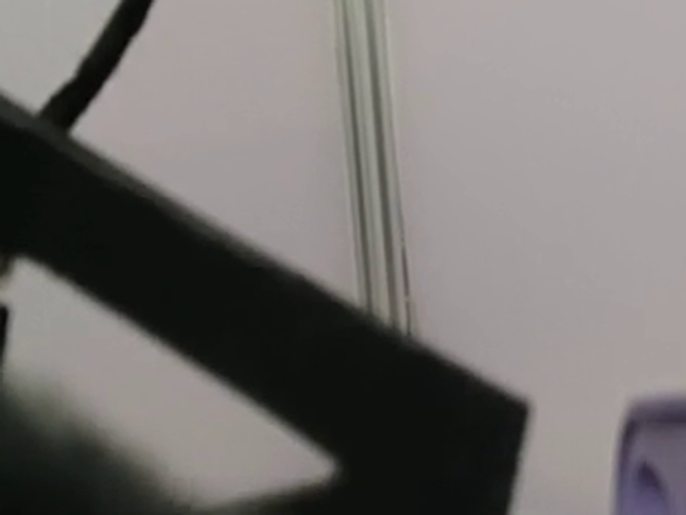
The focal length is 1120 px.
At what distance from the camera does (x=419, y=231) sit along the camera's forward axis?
0.95 metres

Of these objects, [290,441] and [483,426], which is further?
[290,441]

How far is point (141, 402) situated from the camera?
852 mm

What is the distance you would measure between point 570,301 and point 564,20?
0.676ft

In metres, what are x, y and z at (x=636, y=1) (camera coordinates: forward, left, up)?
(0.725, -0.195, 0.173)

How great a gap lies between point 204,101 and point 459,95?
20.0 cm

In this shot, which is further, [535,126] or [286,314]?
[535,126]

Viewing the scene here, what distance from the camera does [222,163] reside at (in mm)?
884

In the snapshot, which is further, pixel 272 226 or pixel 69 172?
pixel 272 226

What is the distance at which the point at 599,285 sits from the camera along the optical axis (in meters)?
0.79

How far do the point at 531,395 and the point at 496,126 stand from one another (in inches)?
8.39

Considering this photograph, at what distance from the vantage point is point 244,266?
9.5 cm

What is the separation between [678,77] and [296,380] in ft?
2.19

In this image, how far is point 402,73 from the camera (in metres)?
0.93

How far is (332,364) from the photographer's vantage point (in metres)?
0.09

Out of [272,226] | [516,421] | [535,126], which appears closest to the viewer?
[516,421]

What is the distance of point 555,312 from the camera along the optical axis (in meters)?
0.83

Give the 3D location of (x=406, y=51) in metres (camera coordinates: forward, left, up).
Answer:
(0.924, -0.052, 0.171)

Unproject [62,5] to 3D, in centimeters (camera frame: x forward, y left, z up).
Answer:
(78.9, 20.2, 18.0)

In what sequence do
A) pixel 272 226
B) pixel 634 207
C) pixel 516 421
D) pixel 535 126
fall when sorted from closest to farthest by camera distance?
pixel 516 421, pixel 634 207, pixel 535 126, pixel 272 226

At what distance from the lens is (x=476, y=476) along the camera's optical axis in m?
0.09

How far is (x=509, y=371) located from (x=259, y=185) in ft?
0.82

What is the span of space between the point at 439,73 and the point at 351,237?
0.547ft
